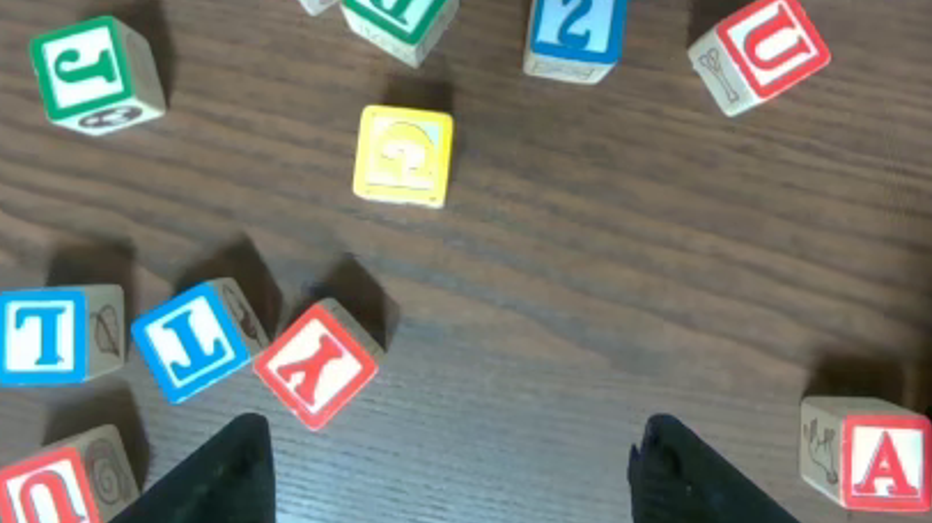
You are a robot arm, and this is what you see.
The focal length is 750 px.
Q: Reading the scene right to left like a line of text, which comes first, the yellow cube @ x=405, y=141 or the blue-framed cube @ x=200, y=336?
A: the yellow cube
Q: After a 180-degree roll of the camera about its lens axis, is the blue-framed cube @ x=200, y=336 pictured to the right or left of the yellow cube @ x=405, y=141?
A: right
